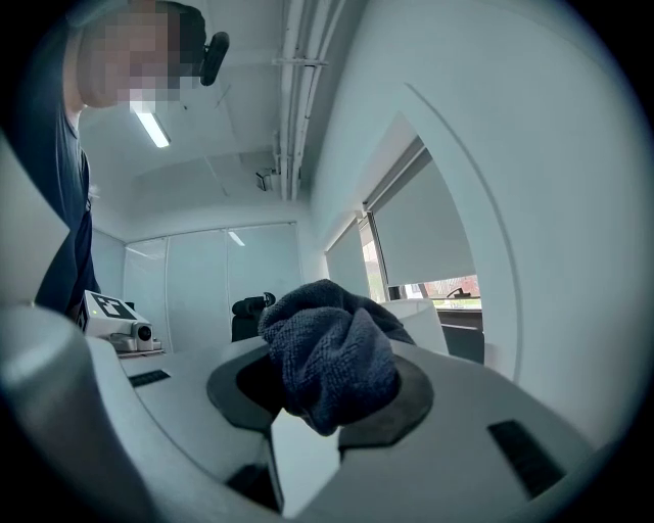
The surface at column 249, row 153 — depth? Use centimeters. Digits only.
240.9

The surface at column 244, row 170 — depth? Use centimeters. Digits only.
259.0

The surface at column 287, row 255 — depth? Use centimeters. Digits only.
255.5

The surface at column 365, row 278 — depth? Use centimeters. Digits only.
125.9

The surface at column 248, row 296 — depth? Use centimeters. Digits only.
227.9

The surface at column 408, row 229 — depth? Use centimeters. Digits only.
81.0

